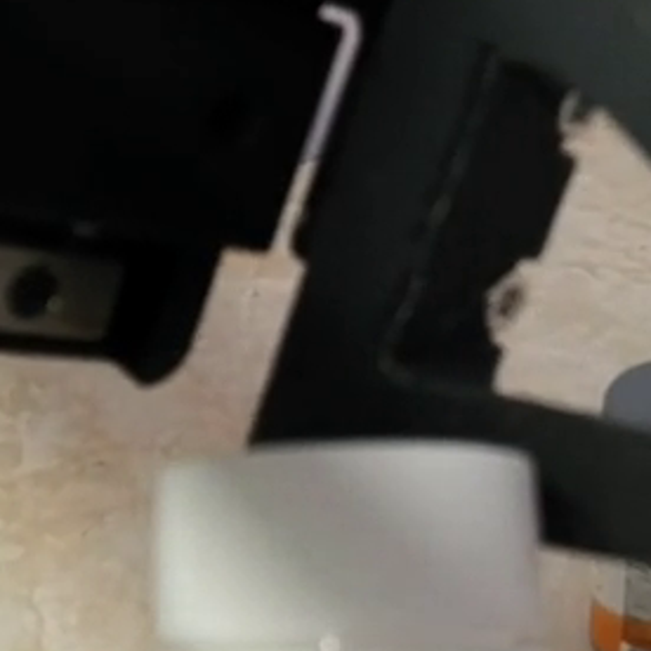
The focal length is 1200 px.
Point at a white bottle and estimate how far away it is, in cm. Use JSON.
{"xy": [345, 586], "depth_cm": 7.3}
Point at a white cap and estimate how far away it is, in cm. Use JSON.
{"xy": [373, 546], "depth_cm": 7.4}
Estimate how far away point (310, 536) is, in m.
0.074
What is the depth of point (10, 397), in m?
0.568
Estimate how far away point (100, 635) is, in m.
0.433
